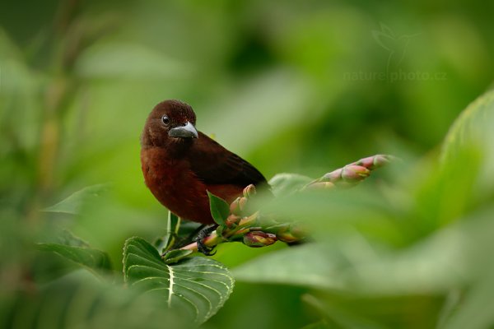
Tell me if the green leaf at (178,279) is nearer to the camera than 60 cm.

nope

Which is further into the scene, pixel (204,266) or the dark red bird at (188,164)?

The dark red bird at (188,164) is further away.

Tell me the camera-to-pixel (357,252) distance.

It's about 80.0 cm away.

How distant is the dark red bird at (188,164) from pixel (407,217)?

Best guess: 17.6 cm.

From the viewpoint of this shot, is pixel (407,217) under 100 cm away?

yep

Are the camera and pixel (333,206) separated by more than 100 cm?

nope

